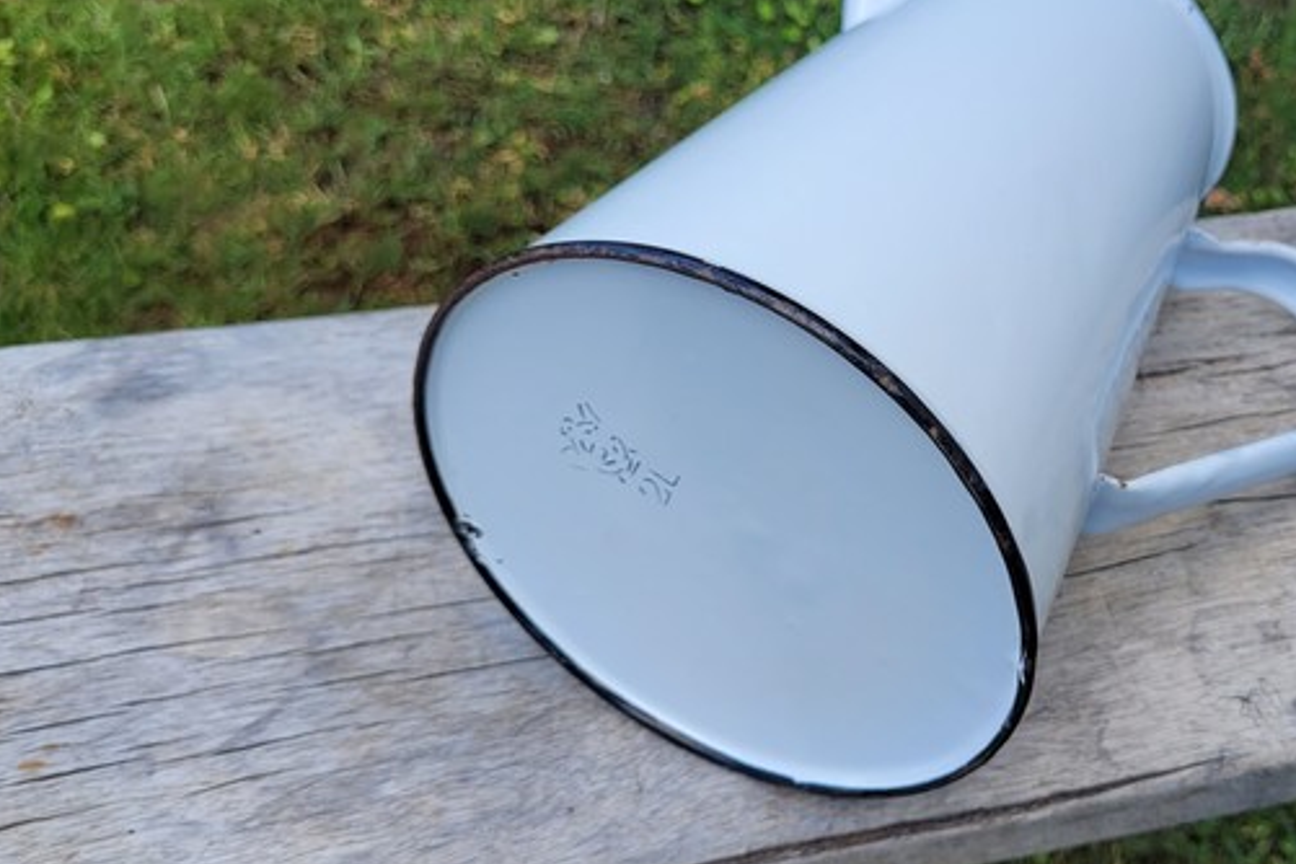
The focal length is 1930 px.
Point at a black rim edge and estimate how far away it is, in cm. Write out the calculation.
Pixel: (836, 345)
Endpoints: (464, 283), (1028, 702)
Apparent span = √((1028 - 464)² + (702 - 283)²) = 703 px
Real span ≈ 15.1 cm
Depth = focal length × real span / apparent span = 1930 × 15.1 / 703 = 41.5 cm
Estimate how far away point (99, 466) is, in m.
0.622
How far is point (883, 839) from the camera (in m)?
0.563
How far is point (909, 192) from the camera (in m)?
0.460
